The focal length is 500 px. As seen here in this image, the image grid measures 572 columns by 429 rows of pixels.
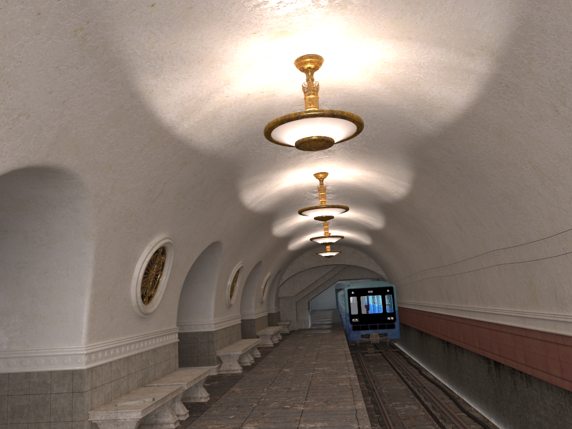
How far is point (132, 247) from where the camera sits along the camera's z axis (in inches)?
252

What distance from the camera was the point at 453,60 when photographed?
460cm

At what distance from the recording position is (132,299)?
22.1 feet

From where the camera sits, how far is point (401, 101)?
5878mm

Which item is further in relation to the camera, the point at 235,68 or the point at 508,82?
the point at 235,68

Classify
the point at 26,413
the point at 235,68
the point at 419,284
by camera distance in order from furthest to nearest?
the point at 419,284
the point at 26,413
the point at 235,68

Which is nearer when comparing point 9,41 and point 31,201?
point 9,41

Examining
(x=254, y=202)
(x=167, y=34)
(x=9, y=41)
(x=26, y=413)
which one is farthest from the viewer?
(x=254, y=202)

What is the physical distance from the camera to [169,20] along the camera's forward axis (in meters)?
3.84

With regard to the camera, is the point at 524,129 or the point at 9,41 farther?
the point at 524,129

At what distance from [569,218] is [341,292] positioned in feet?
86.8

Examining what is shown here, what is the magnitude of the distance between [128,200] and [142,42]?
2.28 meters

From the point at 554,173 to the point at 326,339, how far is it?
14323 millimetres

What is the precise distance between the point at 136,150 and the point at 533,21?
3.79 meters

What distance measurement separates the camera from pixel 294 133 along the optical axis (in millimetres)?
4771

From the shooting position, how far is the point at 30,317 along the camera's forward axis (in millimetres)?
5629

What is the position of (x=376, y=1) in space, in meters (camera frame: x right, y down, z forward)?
(0.74, -1.74, 4.05)

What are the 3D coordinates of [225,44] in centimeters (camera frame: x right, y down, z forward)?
(-54, -153, 445)

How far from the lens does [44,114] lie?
375cm

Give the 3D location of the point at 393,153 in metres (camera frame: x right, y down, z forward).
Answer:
(1.71, -0.96, 7.88)

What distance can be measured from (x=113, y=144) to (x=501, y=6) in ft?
11.6

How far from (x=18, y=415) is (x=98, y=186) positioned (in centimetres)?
276

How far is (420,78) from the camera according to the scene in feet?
17.0
